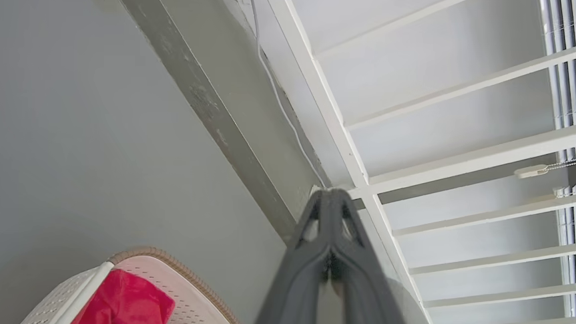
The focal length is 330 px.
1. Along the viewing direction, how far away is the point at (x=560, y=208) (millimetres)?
800
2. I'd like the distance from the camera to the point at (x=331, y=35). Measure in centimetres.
96.3
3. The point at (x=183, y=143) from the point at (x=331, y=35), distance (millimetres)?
545
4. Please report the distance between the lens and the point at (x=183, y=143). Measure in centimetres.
69.4
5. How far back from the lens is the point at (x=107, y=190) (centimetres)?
52.5
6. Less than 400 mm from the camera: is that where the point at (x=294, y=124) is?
no
